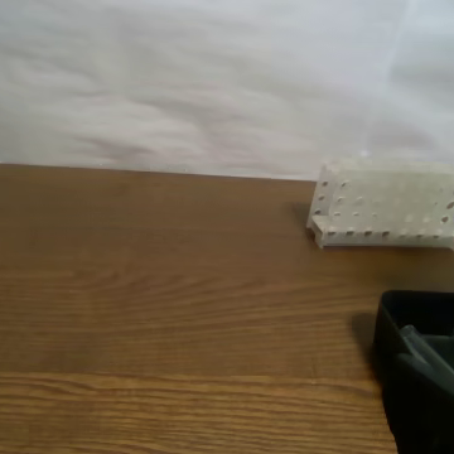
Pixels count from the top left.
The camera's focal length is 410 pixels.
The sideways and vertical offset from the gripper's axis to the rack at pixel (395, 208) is 22.9 centimetres right and 10.8 centimetres down.
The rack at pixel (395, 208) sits 43.7 centimetres from the gripper's fingertips.
